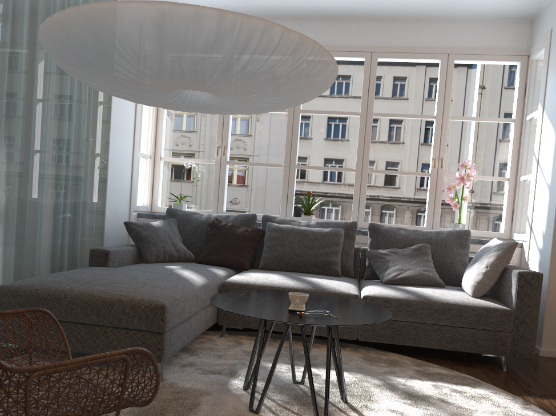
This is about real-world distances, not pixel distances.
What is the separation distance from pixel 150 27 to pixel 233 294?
1264 millimetres

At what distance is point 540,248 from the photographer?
12.8ft

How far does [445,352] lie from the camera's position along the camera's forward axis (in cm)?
354

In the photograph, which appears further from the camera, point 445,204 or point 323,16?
point 445,204

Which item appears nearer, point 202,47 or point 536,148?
point 202,47

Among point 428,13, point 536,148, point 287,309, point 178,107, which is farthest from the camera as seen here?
point 428,13

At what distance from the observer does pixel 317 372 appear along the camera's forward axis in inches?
110

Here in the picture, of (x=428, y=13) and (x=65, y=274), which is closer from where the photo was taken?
(x=65, y=274)

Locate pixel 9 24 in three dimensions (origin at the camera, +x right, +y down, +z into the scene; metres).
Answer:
(-1.54, -1.05, 2.96)

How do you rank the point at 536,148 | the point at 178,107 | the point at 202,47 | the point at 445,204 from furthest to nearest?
the point at 445,204
the point at 536,148
the point at 178,107
the point at 202,47

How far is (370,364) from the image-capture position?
9.96 ft

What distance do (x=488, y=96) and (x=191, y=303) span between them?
54579 mm

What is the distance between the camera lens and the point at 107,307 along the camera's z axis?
250cm

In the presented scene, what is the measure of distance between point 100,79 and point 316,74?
1024 millimetres

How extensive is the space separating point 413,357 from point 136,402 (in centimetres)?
224

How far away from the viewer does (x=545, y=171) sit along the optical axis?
3.96 metres

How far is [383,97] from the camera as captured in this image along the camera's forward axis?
191 feet

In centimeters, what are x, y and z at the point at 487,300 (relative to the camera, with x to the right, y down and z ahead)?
(138, 61, 332)

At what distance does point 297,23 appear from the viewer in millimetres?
4957

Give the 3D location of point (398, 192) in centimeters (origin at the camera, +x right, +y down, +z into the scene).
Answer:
(1352, -173, 5724)

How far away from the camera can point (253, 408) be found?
2.20 metres

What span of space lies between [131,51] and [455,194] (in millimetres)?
56092

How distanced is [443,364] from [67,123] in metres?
3.03
